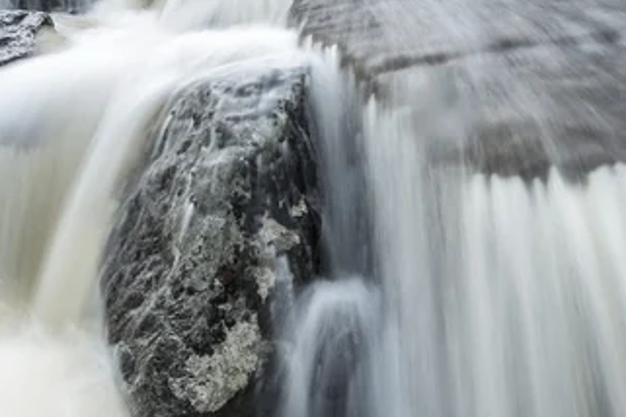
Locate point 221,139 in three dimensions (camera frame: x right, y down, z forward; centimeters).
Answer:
(-26, -20, 228)

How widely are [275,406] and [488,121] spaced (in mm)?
1014

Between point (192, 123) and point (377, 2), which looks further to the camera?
point (377, 2)

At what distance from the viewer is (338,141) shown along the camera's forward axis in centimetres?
254

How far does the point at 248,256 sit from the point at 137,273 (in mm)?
378

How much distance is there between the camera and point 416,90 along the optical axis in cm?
259

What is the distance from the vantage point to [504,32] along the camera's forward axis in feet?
10.2

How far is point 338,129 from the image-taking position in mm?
2566

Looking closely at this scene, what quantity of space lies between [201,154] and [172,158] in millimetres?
161

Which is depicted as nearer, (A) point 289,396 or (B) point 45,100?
(A) point 289,396

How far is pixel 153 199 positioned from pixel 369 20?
128 cm

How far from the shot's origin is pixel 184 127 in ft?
8.13

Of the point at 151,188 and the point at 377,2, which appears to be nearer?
the point at 151,188

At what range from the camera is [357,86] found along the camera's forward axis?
105 inches

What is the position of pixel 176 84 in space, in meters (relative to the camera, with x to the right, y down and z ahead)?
(-0.48, -0.44, 2.81)

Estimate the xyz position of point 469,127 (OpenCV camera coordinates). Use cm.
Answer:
(44, -23, 238)

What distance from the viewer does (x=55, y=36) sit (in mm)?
3910

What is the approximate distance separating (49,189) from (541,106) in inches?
65.2

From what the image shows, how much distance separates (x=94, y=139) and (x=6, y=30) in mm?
1321

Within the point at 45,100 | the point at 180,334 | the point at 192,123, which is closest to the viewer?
the point at 180,334

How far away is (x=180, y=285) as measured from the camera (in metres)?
2.10

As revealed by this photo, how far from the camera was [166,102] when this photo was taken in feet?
8.88

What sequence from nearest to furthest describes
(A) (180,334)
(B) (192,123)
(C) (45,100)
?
(A) (180,334) < (B) (192,123) < (C) (45,100)
